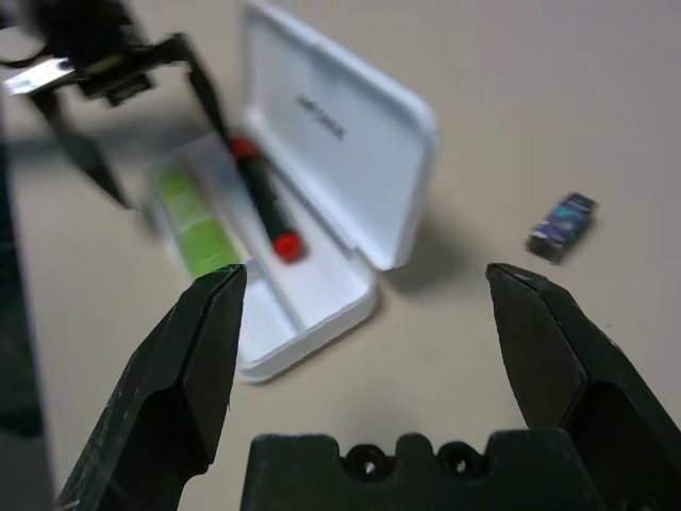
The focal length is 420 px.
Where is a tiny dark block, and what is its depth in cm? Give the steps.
Pixel: (564, 226)
Edges: (547, 214), (578, 240)
Size in pixels = √((578 - 547)² + (240 - 214)²) = 40 px
Actual size ≈ 2.2 cm
Depth = focal length × actual size / size in pixels = 420 × 2.2 / 40 = 23.1 cm
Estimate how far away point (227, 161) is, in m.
0.319
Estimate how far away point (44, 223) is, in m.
0.305
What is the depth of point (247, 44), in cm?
26.3
